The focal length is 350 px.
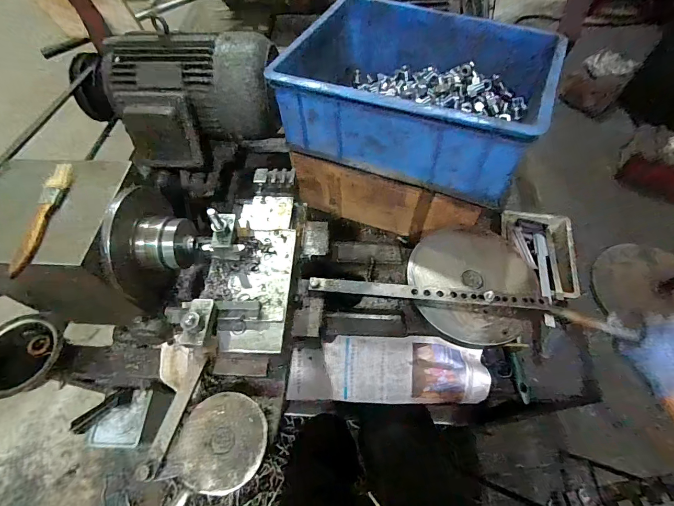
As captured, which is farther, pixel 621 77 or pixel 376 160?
pixel 621 77

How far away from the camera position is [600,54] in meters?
1.89

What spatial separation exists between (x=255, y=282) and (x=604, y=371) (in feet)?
4.04

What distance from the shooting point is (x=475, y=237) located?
0.56 meters

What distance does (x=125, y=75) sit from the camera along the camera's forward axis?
0.61 meters

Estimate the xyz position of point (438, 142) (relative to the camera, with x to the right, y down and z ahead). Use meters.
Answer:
(0.145, -0.158, 0.492)

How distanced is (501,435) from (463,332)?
0.90 meters

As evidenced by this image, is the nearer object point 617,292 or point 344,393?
point 344,393

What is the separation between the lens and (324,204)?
0.72 metres

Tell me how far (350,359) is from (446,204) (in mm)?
309

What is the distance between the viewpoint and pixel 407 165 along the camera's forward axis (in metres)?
0.55

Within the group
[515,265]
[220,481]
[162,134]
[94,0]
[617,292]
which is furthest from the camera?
[617,292]

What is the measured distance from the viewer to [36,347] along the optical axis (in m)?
0.61

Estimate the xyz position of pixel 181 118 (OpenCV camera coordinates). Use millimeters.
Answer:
(-263, -228, 590)

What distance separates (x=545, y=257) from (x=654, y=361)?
240mm

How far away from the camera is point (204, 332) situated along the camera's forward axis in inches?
15.53

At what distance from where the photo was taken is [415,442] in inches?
21.83

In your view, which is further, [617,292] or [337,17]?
[617,292]

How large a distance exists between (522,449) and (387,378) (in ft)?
2.81

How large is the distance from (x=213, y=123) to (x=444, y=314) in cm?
53.4

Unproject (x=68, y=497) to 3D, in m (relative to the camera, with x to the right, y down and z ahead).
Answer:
(-0.848, 0.773, 1.137)

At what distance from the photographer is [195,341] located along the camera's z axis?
38.9 centimetres

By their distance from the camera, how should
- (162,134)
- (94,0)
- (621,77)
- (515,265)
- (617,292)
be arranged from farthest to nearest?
(621,77) → (617,292) → (94,0) → (162,134) → (515,265)
